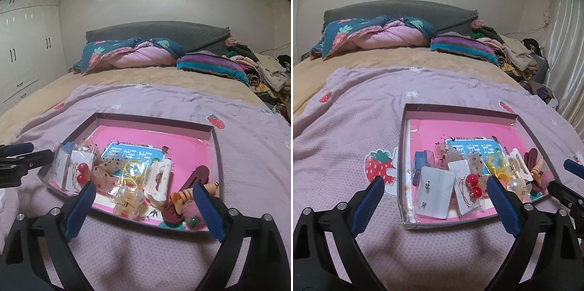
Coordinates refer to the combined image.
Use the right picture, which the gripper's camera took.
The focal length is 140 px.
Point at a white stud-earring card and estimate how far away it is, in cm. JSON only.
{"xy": [436, 191], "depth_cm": 15.8}
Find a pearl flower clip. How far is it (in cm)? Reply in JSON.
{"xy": [517, 184], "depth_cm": 18.2}
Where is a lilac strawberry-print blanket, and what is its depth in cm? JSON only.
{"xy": [344, 124], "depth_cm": 24.1}
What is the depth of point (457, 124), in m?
0.312
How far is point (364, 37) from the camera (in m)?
0.741
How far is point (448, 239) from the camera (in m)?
0.145
